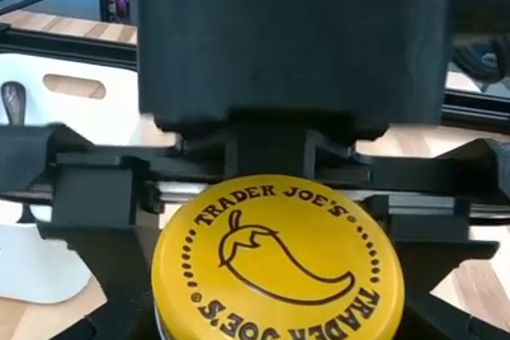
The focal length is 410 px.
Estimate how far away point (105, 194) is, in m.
0.111
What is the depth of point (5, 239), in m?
0.219
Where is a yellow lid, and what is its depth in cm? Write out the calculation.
Position in the image: (277, 278)
Endpoints: (154, 293), (402, 293)
Size in the image = 402 − 154 = 248 px
True size ≈ 4.5 cm
Distance = focal length × true size ÷ size in the image = 410 × 4.5 ÷ 248 = 7.4 cm
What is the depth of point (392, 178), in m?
0.126
